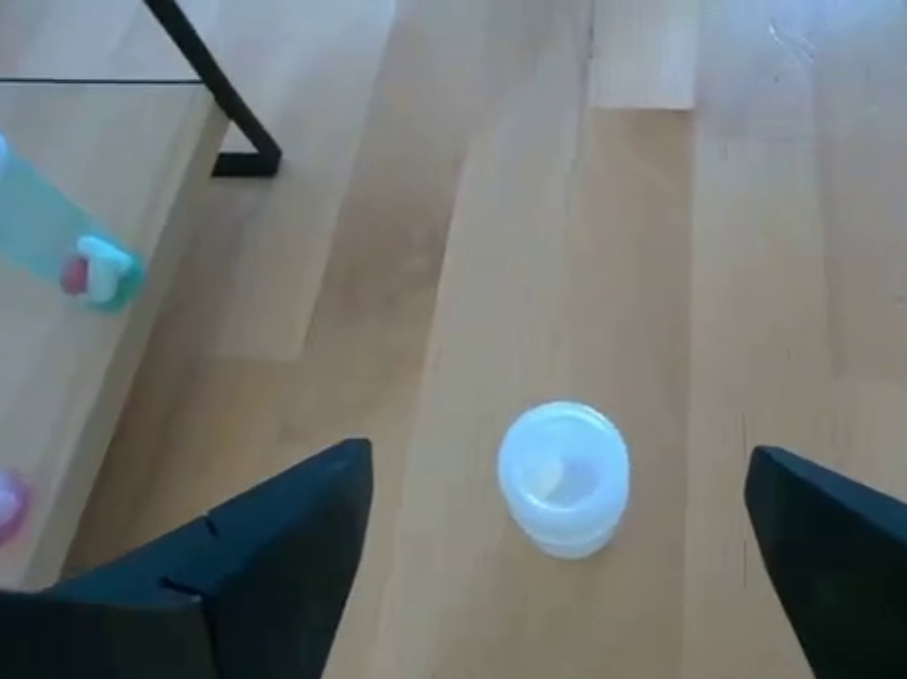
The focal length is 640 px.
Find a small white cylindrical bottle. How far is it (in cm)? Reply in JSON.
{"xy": [562, 477], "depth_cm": 15.5}
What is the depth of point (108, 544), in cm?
21.9
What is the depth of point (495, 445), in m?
0.217
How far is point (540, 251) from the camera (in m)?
0.245
